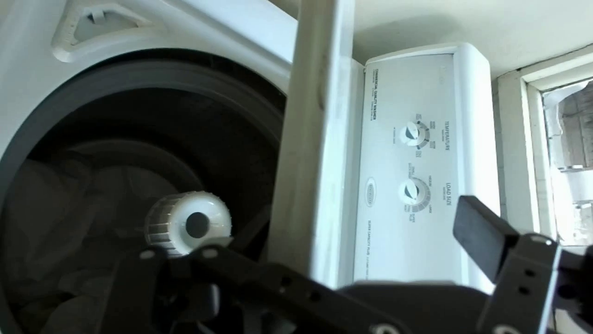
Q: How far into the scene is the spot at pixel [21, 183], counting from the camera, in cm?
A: 63.1 cm
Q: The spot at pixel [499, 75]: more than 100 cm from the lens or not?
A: No
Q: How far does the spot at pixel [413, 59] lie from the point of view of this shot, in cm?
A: 60.4 cm
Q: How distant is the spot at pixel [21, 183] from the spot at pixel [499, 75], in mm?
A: 994 mm
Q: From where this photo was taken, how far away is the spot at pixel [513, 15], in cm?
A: 58.8 cm
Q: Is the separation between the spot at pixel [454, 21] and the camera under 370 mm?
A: No
